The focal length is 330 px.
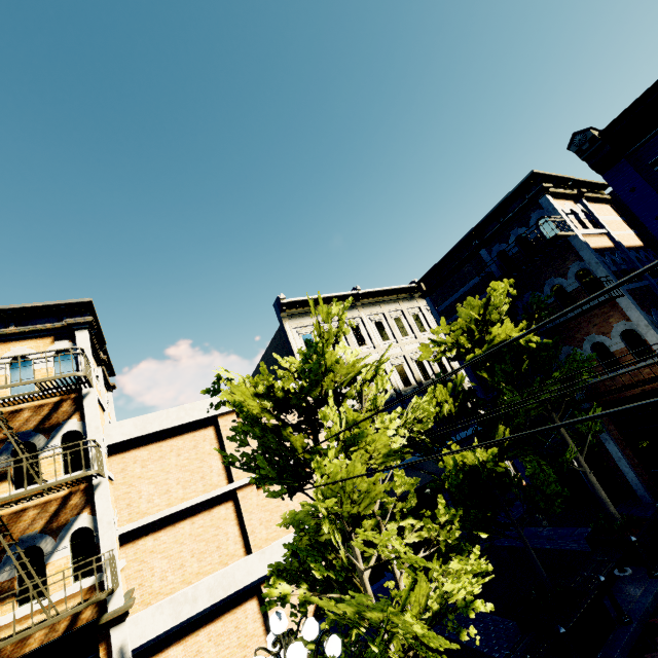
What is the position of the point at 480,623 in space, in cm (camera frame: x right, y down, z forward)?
(401, 779, 870)

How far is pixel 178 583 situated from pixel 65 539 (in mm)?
4038

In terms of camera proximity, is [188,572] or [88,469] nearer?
[88,469]

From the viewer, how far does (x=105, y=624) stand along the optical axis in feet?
25.0

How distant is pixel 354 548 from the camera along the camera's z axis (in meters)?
5.86

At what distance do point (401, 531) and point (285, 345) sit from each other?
37.1 feet

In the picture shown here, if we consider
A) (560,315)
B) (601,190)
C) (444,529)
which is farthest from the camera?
(601,190)

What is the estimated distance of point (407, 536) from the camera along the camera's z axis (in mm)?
7238

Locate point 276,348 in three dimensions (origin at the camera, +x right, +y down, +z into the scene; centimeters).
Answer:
(-345, 124, 2145)

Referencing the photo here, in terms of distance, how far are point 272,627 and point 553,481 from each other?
258 inches

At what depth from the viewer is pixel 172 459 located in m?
11.8

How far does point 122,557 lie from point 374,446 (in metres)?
9.43

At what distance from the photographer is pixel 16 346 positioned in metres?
9.50

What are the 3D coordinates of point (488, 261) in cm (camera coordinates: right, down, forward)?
(649, -273, 1335)

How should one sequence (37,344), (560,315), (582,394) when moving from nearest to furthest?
(560,315) < (37,344) < (582,394)

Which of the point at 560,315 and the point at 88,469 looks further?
the point at 88,469

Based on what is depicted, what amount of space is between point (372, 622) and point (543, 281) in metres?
12.8

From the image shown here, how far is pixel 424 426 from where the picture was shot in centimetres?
761

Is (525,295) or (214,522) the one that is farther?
(525,295)

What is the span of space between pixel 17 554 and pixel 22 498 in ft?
4.34

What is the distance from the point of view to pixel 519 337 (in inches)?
80.4

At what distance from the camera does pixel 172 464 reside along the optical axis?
1177 centimetres

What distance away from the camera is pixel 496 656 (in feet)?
24.4
